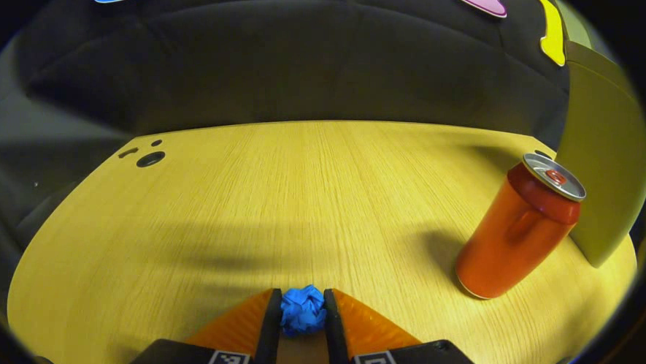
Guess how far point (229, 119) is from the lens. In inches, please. 15.3
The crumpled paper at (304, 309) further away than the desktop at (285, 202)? no
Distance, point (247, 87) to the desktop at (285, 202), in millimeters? 243
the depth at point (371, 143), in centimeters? 36.3
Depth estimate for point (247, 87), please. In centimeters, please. 34.0
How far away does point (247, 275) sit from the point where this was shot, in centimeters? 15.8
